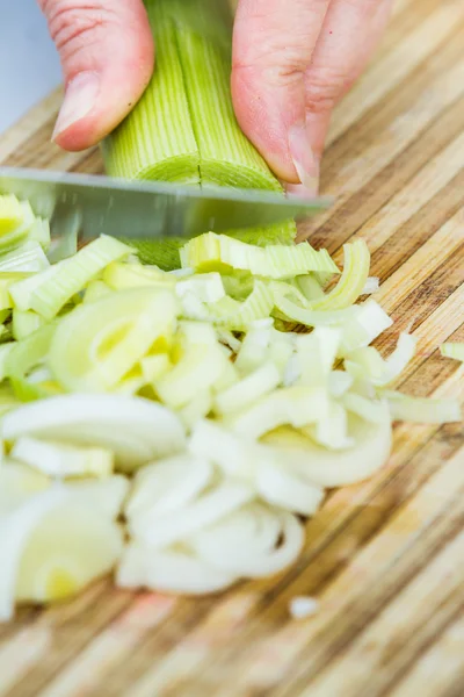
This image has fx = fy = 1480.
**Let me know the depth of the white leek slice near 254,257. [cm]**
34.9 cm.

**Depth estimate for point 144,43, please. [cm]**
Its depth is about 36.6 cm.

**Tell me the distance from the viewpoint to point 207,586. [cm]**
About 29.1 cm.

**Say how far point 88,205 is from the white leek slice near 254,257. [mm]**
Roughly 42 mm.

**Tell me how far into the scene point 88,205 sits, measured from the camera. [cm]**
It's about 35.4 cm away.

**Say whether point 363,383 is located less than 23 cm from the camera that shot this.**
No

